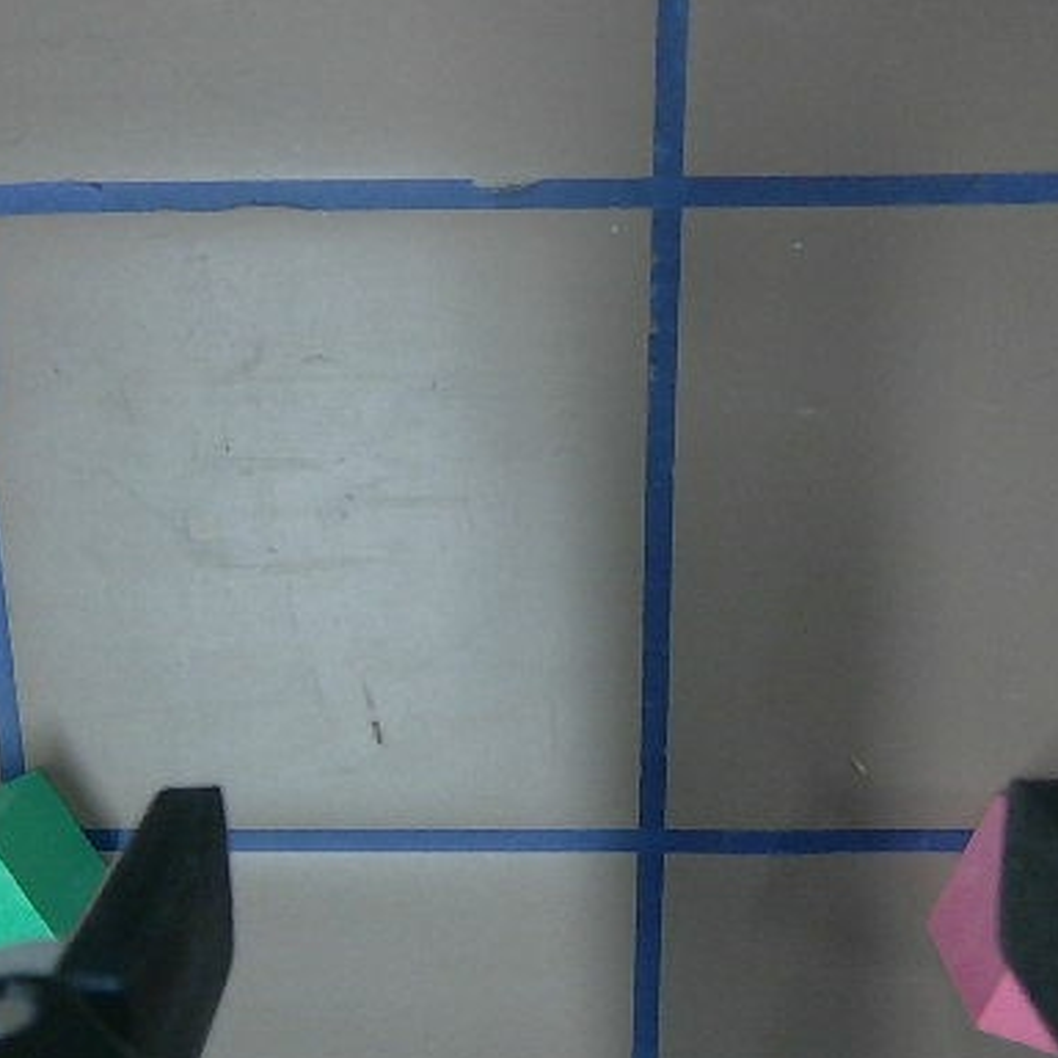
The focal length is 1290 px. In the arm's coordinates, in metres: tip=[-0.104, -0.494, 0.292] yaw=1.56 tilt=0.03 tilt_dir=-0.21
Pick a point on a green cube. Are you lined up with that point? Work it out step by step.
Green cube: at (6, 872)
Going straight down, the gripper lands at: (577, 416)
Gap right in the image ≈ -0.195 m
Gap up in the image ≈ -0.145 m
Image right, in the arm's axes = (cos(yaw), sin(yaw)) = (cos(1.56), sin(1.56)) = (0.011, 1.000)
Image up, in the arm's axes = (-sin(yaw), cos(yaw)) = (-1.000, 0.011)
Move = gap right · image right + gap up · image up = -0.195 · (0.011, 1.000) + (-0.145) · (-1.000, 0.011) = (0.143, -0.197) m
Goal = tip + move = (-0.104, -0.494) + (0.143, -0.197) = (0.039, -0.691) m
Distance to move = √(0.143² + (-0.197)²) = 0.243 m
Lined up (within 0.02 m)? 0.243 ≥ 0.02, so no
